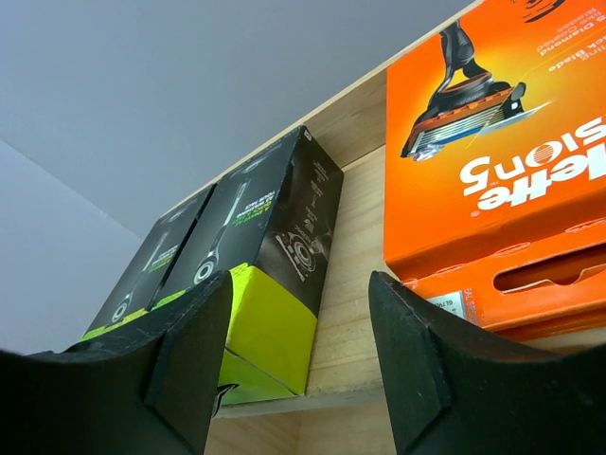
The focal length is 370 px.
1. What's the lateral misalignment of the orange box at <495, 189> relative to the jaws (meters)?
Approximately 0.066 m to the right.
